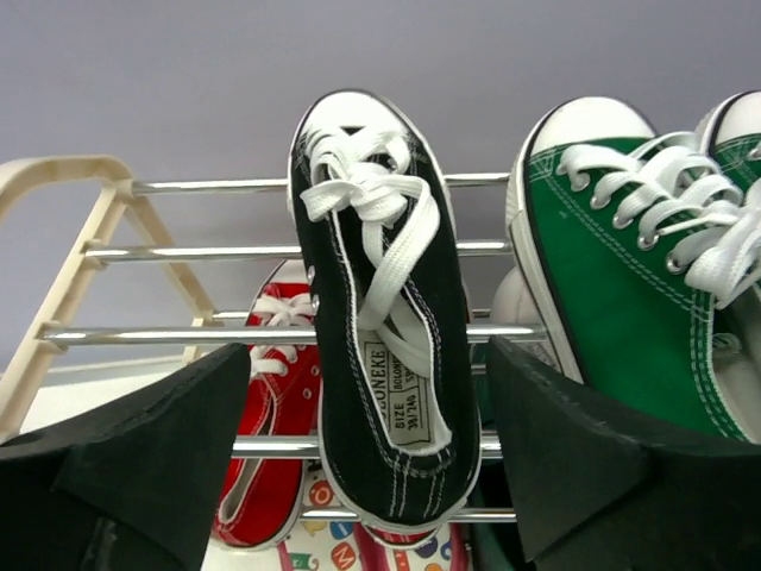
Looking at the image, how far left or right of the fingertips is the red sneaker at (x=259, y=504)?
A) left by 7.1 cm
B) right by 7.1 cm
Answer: A
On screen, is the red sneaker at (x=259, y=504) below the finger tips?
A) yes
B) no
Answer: A
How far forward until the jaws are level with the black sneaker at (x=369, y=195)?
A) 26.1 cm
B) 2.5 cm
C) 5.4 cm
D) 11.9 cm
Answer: C
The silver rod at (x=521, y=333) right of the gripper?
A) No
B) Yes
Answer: B
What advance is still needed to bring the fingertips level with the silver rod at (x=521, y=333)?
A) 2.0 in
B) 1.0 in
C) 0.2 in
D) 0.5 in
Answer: A
